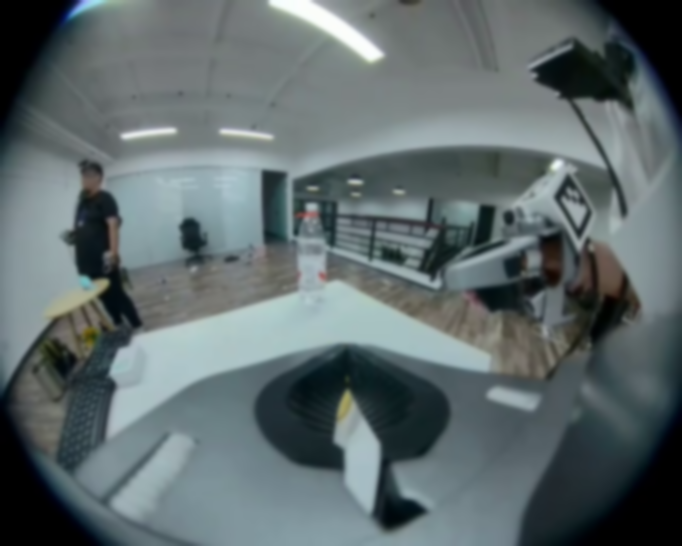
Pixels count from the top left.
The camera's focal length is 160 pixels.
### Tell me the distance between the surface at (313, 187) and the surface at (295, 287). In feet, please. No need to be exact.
16 feet

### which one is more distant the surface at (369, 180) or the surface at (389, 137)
the surface at (369, 180)

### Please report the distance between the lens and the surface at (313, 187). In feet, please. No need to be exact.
19 feet

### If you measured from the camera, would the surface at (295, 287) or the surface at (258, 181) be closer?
the surface at (295, 287)

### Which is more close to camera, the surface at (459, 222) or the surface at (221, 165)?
the surface at (221, 165)

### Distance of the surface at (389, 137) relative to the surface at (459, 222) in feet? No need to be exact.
24 feet

